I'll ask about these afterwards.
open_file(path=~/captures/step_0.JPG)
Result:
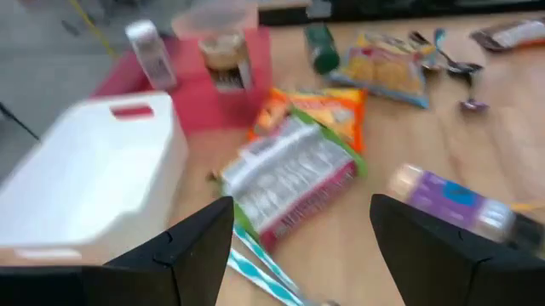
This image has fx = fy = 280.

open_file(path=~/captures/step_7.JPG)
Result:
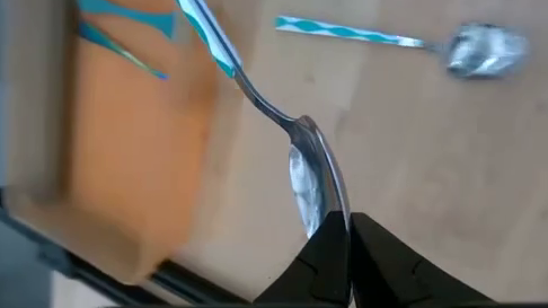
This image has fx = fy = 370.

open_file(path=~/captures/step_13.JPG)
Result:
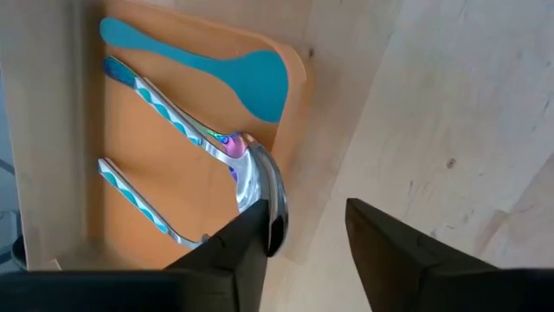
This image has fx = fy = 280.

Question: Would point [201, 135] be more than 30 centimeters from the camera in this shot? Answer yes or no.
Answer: No

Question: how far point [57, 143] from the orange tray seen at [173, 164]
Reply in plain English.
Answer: Best guess: 9.2 centimeters.

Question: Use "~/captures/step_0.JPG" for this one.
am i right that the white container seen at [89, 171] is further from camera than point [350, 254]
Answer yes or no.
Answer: Yes

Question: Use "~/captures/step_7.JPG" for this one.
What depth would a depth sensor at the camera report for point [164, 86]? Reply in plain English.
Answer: It's roughly 36.1 centimeters from the lens.

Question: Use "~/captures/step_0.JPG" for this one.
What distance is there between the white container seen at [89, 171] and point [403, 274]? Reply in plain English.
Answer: My estimate is 39.0 centimeters.

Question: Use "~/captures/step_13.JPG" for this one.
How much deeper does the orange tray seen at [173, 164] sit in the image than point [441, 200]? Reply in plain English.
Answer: Something like 6.4 centimeters.

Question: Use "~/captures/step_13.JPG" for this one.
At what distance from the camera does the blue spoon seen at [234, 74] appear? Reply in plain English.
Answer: Around 18.0 centimeters.

